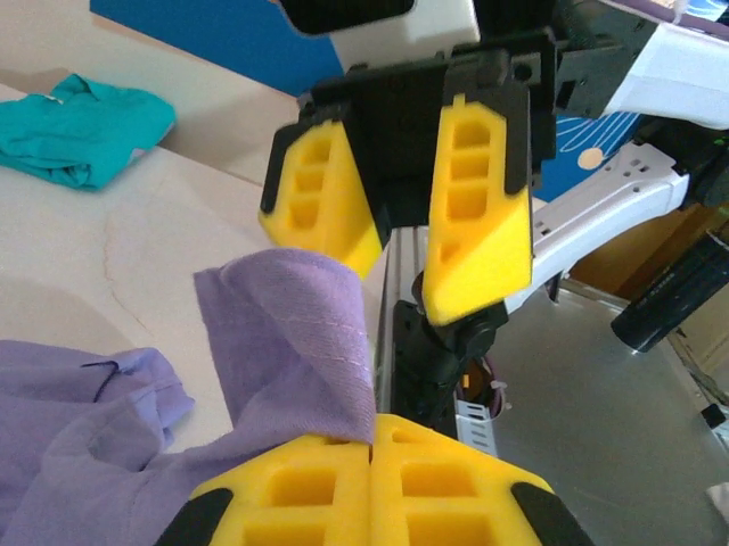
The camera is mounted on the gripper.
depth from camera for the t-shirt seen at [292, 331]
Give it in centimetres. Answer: 8.5 cm
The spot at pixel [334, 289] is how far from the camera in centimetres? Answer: 8.6 cm
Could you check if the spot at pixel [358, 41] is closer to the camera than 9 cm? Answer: nope
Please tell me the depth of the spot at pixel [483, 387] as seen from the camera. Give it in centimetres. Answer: 51.9 cm
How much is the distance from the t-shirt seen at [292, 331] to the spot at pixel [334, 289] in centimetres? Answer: 1.1 cm
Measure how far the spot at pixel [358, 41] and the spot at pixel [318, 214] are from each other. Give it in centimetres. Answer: 7.1 cm
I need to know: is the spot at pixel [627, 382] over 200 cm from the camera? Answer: nope
